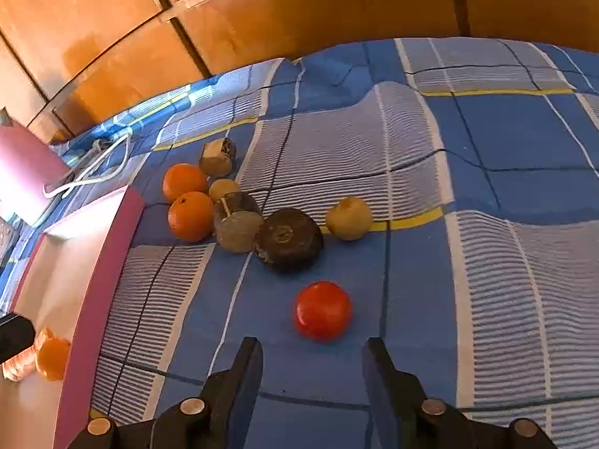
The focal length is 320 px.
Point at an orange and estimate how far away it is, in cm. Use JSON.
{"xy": [190, 213], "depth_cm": 22.3}
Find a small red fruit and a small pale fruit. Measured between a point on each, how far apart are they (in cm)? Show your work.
Small red fruit: at (323, 314), depth ~ 15.0 cm
Small pale fruit: at (349, 220), depth ~ 18.1 cm
Difference across the image ~ 5.1 cm
Depth difference = 18.1 - 15.0 = 3.1 cm
Total distance = sqrt(difference across the image**2 + depth difference**2) = sqrt(5.1**2 + 3.1**2) = 6.0 cm
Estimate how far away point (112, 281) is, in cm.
23.6
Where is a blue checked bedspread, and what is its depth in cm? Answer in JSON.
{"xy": [545, 264], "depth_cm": 13.8}
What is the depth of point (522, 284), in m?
0.13
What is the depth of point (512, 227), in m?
0.16
